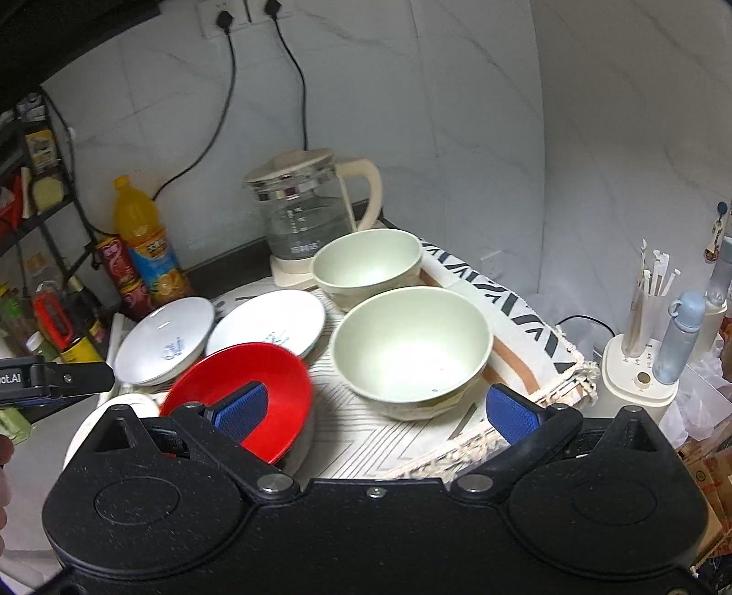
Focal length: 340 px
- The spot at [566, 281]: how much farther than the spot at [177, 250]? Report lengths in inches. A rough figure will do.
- 15 inches farther.
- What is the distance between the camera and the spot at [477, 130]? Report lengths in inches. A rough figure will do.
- Around 29 inches.
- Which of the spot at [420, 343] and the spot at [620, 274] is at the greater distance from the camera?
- It's the spot at [620, 274].
